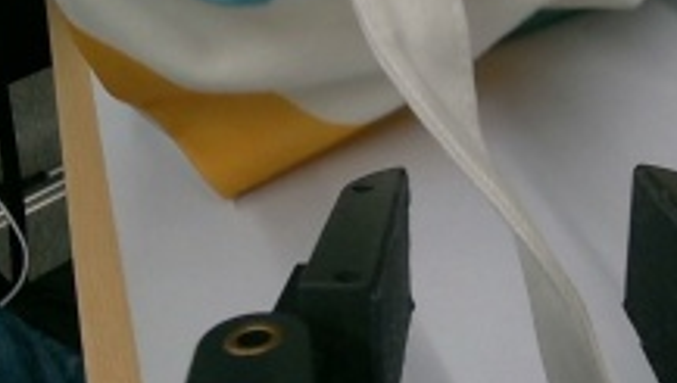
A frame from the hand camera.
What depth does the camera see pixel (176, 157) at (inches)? About 11.7in.
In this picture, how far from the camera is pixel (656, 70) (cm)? Close to 23.4cm.
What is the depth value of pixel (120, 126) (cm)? Close to 32.4cm.
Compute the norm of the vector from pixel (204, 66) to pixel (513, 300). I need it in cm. 11.6cm or so.
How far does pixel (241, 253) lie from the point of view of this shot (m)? Looks like 0.255m.
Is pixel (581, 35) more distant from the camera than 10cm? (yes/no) yes
